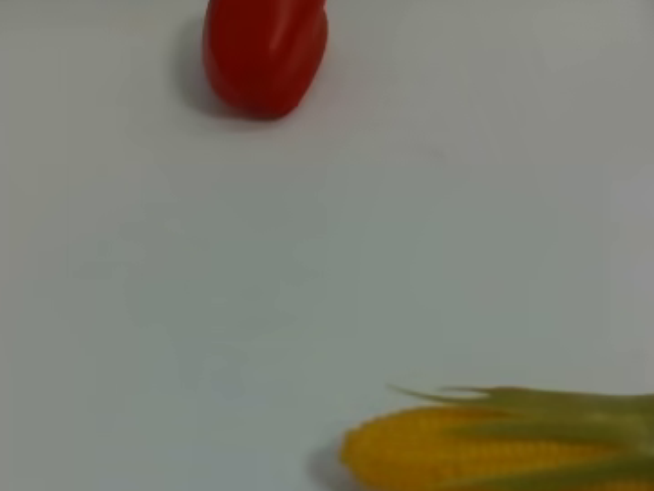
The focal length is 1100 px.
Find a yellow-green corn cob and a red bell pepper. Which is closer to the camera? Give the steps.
Yellow-green corn cob: pixel (513, 461), depth ≈ 32.4 cm
Red bell pepper: pixel (264, 31), depth ≈ 45.9 cm
Comparison: 32.4 < 45.9
Answer: yellow-green corn cob
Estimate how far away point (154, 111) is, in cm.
49.5
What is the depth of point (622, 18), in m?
0.517
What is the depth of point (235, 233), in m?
0.439
